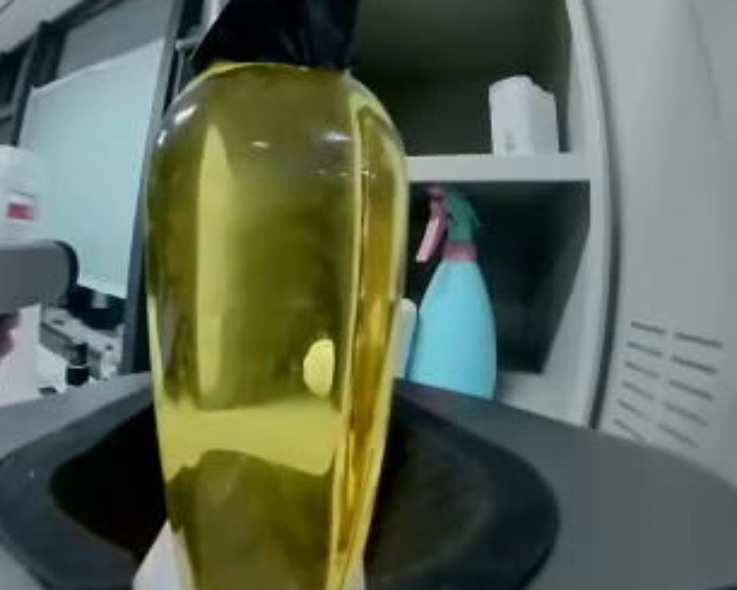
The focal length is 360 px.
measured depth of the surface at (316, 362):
3 in
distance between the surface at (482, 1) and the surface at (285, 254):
18 in
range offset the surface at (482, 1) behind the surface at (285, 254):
11 in
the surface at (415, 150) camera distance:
24 in
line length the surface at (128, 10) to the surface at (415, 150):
83 in
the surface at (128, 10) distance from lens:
54 in
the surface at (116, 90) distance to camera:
52 in
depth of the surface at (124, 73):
51 in
